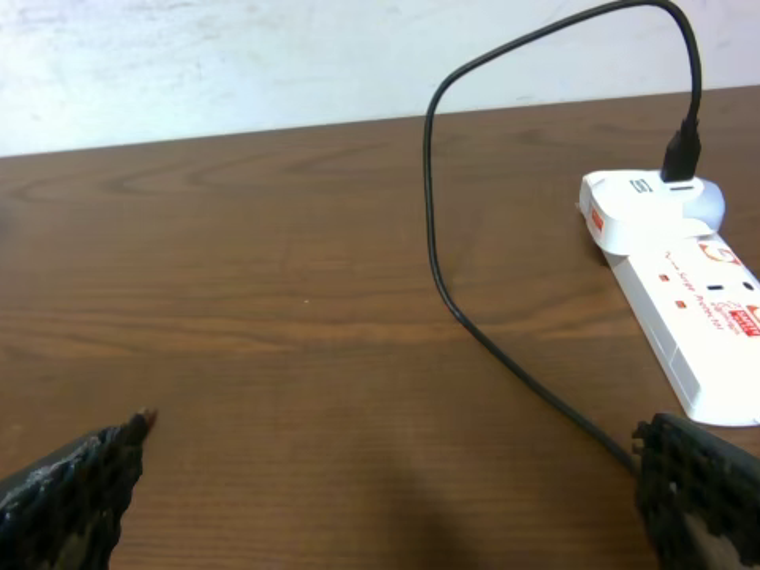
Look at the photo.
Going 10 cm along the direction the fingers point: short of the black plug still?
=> Yes
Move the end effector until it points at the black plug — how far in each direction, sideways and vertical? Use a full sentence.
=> To center the black plug on the tool axis, the gripper moves 17.4 cm to the right and 2.3 cm up.
